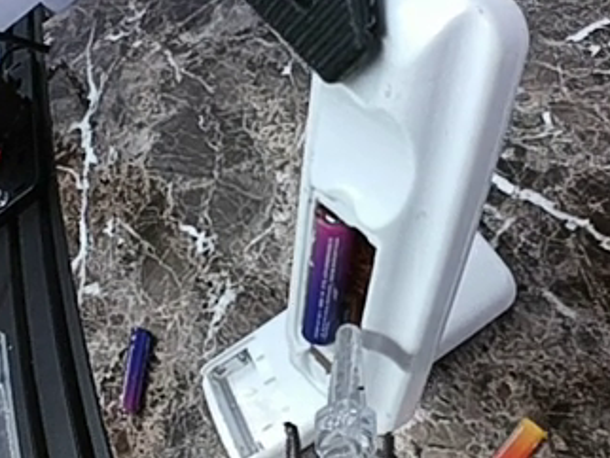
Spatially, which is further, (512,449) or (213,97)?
(213,97)

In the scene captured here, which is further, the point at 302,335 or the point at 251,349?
the point at 251,349

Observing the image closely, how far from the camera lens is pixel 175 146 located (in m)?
0.390

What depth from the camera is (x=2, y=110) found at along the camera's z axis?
18.04 inches

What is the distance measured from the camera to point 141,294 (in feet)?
1.104

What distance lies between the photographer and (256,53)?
40.5 centimetres

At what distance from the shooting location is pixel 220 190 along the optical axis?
352 mm

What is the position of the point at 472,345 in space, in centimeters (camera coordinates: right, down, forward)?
(6.5, 4.6, 24.5)

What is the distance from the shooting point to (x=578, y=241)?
0.806 feet

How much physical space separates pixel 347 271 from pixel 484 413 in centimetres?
11.0

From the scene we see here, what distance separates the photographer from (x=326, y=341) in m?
0.163

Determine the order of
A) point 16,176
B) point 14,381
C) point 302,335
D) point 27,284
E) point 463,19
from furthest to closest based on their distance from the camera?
1. point 16,176
2. point 27,284
3. point 14,381
4. point 302,335
5. point 463,19

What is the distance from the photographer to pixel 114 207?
15.16 inches

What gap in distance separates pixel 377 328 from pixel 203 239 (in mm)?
201

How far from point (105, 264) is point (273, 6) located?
26.5cm

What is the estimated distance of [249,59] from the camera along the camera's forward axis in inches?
15.93

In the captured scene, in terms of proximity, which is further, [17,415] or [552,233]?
[17,415]

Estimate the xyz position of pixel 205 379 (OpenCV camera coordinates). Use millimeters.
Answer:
(-43, 65, 273)

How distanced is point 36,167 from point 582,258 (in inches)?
14.22

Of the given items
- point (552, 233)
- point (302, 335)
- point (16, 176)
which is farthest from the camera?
point (16, 176)

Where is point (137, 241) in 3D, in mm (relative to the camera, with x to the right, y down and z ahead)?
(-95, 8, 359)

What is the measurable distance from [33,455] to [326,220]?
249 millimetres
